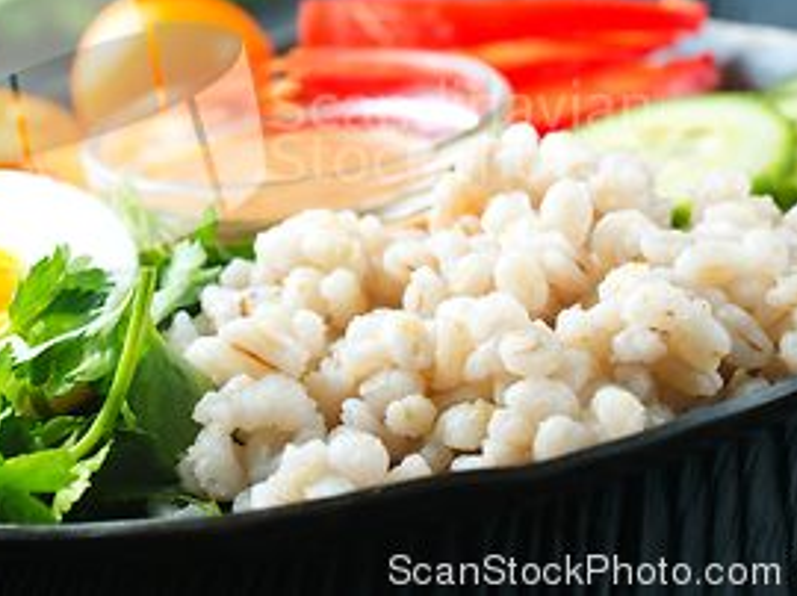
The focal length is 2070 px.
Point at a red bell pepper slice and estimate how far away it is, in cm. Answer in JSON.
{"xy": [482, 19], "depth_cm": 39.8}
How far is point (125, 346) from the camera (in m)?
0.28
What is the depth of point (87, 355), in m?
0.29
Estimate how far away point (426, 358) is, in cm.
28.2
